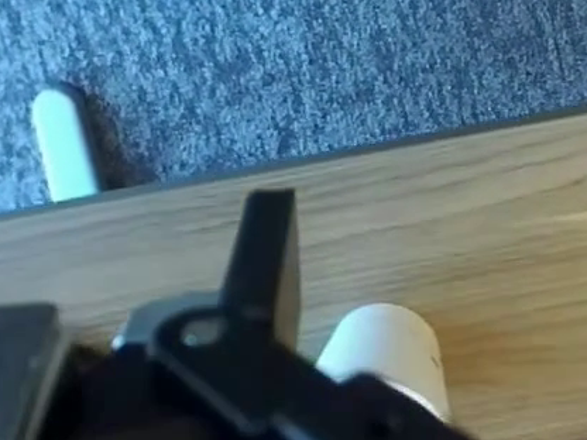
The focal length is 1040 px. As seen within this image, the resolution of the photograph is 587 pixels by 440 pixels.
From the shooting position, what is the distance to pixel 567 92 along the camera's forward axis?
4.076 ft

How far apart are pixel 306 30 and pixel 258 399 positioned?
1.201m

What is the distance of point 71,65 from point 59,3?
8.1cm

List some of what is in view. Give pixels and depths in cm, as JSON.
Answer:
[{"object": "cup", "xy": [388, 353], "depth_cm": 49.3}]

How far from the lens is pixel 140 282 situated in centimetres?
58.3

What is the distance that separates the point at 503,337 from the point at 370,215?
98 mm

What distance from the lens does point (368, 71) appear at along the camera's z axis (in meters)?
1.282

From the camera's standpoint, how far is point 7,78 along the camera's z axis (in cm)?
136.8

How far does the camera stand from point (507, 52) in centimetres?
124.1

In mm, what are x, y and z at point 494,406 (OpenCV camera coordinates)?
(110, 101, 568)

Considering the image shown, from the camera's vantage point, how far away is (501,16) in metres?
1.226

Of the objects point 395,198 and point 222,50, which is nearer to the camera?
point 395,198

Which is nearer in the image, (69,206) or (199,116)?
(69,206)

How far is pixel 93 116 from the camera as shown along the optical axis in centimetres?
136.9

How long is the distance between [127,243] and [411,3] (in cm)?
75.5

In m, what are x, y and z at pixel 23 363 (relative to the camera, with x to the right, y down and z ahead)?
(-0.027, 0.014, 0.111)

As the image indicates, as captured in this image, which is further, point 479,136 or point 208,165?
point 208,165

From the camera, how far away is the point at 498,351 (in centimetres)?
55.7
